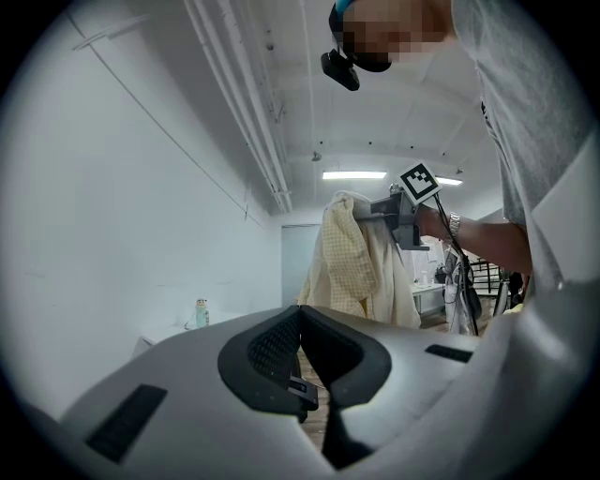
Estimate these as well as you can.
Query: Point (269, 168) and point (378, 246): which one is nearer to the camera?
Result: point (378, 246)
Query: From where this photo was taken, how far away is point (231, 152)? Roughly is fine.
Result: about 6 feet
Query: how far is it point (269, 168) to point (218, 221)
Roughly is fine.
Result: about 4 feet
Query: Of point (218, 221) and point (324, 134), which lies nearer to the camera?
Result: point (218, 221)
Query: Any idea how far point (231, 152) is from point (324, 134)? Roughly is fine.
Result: about 6 feet
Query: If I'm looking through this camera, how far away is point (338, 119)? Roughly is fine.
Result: about 7 feet
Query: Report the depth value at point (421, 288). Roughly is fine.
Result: about 7 feet
